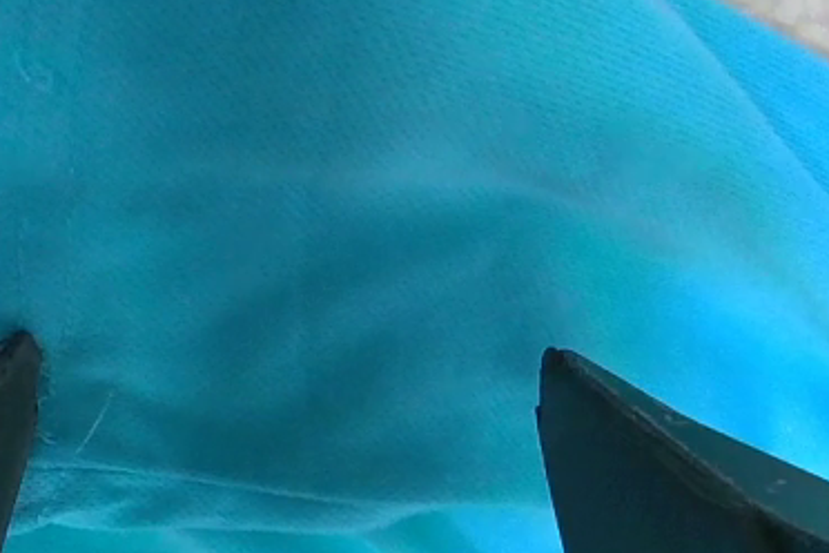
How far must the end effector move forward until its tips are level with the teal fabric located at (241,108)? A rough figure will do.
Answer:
3 centimetres in the pointing direction.
